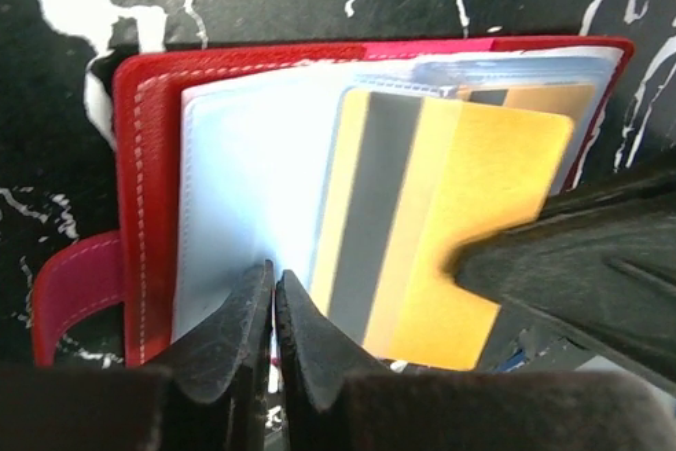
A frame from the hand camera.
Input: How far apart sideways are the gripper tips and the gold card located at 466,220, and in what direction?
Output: right: 5 cm
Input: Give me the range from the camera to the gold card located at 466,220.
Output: about 14 cm
